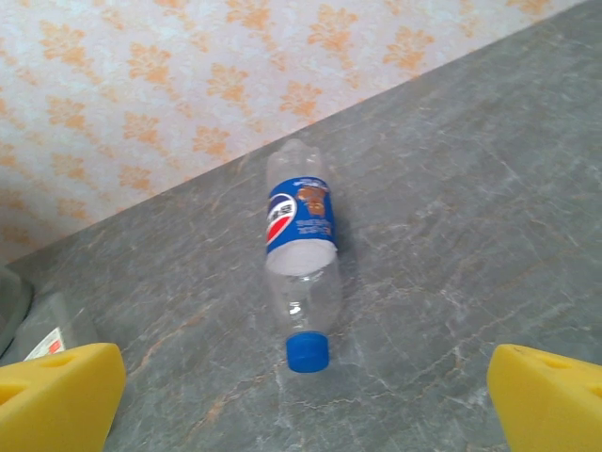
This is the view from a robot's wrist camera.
> Camera directions only: what left/right, up/down and forward/back move takes the label located at (x=299, y=206) to the blue cap located at (x=306, y=347)? [mm] Count right and down and forward as positive. Return JSON.
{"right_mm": 5, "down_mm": 99, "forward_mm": -69}
> With the gripper fingers opening to 40 mm, is the blue cap located at (x=306, y=347) narrow enough to fit between them? Return JSON.
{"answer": true}
